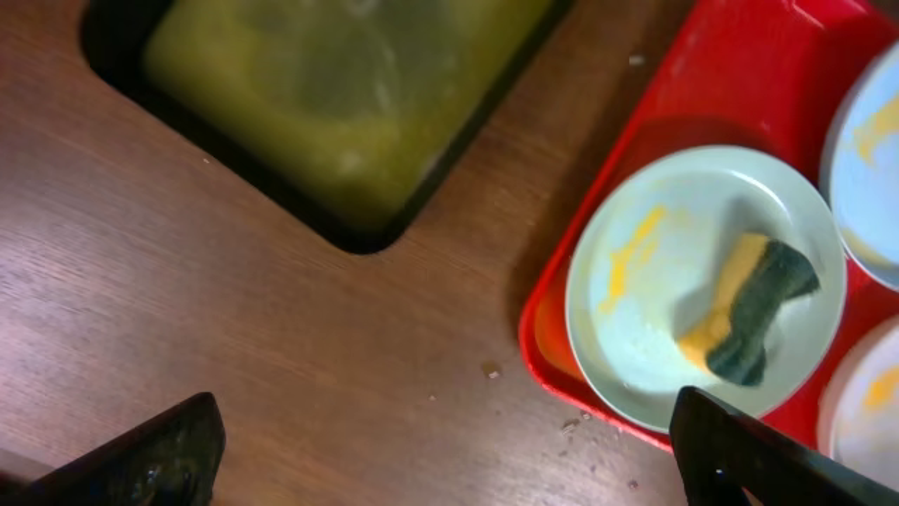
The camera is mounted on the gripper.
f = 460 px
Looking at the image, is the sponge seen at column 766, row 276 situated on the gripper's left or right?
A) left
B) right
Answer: B)
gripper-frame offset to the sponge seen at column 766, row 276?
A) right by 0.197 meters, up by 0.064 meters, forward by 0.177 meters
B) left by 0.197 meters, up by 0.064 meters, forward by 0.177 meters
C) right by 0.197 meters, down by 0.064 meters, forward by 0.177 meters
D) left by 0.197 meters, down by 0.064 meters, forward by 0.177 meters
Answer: C)
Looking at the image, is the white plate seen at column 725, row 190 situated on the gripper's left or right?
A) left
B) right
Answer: B)
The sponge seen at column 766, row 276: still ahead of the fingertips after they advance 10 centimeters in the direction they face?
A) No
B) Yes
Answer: B)
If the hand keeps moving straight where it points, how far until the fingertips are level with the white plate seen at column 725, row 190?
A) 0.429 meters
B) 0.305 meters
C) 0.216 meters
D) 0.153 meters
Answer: C)
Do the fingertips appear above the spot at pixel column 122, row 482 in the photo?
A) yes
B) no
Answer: A)
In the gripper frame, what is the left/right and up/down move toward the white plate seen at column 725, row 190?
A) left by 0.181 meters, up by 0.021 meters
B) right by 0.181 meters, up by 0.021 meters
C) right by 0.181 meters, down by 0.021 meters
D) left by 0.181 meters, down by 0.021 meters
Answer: C)
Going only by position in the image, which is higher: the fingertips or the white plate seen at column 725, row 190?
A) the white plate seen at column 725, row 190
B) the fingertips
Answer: A)
